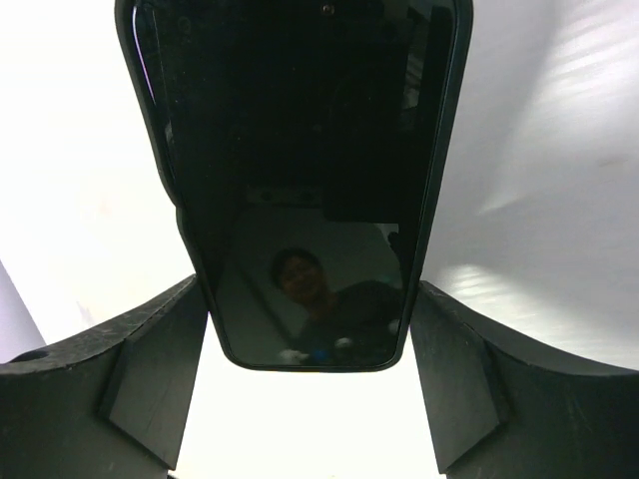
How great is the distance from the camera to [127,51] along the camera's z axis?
8.7cm

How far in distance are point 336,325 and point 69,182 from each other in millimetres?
352

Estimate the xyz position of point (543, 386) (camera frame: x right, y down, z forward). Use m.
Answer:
(0.036, 0.024, 0.062)

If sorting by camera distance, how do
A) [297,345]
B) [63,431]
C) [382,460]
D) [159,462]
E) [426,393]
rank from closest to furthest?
[63,431] < [159,462] < [426,393] < [297,345] < [382,460]

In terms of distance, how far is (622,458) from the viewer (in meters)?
0.051

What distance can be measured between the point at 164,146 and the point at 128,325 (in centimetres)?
4.6

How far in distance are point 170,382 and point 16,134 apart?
0.454m

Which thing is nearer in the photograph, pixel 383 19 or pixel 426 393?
pixel 383 19

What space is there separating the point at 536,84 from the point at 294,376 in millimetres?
215

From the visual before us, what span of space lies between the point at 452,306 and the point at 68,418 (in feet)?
0.304

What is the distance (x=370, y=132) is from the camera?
96mm

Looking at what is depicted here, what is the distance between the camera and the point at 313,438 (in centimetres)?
27.5

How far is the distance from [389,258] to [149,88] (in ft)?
0.264

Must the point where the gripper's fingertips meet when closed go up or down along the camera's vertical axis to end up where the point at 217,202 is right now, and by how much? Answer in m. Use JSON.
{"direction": "up", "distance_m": 0.029}

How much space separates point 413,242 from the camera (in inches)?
4.63

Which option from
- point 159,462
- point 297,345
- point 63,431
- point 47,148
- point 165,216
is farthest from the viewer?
point 47,148

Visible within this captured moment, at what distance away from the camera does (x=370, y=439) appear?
9.26 inches

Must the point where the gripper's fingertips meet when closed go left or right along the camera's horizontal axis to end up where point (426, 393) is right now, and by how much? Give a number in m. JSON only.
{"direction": "right", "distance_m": 0.038}

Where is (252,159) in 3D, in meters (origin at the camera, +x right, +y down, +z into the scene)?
(-0.017, -0.021, 0.102)

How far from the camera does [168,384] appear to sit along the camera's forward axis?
4.13 inches

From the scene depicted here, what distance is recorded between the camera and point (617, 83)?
0.109 meters

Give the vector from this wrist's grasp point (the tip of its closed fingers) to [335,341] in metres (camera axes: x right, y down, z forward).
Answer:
(0.010, 0.021, 0.003)

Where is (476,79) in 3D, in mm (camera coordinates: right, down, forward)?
(53, -53, 130)

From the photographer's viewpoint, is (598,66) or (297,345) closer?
(598,66)

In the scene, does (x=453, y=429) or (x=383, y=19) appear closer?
(x=383, y=19)

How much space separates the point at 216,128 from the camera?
0.097 metres

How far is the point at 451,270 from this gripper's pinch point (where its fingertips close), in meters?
0.060
